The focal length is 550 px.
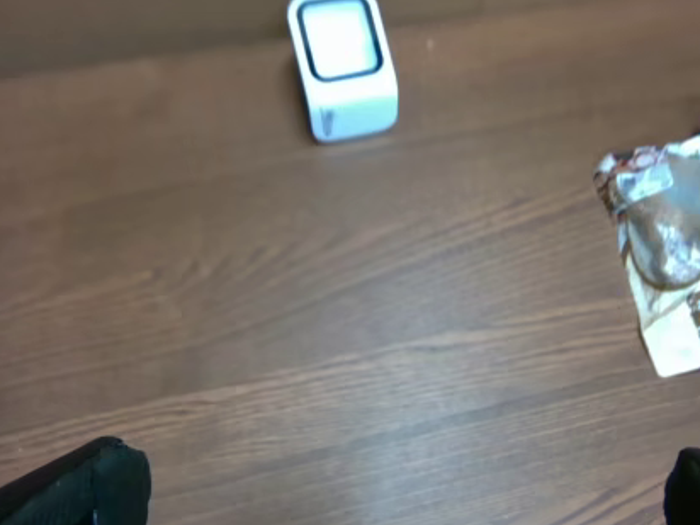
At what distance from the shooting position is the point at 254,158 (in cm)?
57.3

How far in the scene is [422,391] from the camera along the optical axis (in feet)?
1.568

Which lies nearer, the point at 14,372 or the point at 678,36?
the point at 14,372

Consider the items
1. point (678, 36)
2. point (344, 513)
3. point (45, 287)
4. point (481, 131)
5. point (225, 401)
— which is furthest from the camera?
point (678, 36)

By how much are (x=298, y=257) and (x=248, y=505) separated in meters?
0.219

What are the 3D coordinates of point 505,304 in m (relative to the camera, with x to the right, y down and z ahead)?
(0.147, 0.040, 0.509)

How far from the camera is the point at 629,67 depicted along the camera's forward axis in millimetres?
624

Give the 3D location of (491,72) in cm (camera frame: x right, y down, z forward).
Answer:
(16.2, -21.6, 61.9)

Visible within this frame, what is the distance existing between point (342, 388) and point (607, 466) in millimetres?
238

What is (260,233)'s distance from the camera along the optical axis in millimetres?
540

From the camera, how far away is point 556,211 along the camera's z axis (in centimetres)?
54.8

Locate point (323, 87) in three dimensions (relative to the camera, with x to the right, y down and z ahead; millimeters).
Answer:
(-23, -165, 530)

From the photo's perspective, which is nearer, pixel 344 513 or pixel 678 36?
pixel 344 513

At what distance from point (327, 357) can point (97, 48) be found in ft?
1.401

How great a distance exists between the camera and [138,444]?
0.464m

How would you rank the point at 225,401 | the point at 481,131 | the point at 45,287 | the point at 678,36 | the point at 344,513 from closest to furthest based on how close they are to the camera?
the point at 344,513
the point at 225,401
the point at 45,287
the point at 481,131
the point at 678,36

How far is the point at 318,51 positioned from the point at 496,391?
35.7 cm

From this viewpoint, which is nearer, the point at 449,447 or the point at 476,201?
the point at 449,447

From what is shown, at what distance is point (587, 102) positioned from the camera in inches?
23.75

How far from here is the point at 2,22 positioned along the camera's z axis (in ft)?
1.929

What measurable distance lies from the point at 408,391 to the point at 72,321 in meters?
0.302

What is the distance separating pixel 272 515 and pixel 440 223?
0.991 ft

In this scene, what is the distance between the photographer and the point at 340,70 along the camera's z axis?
0.533 m
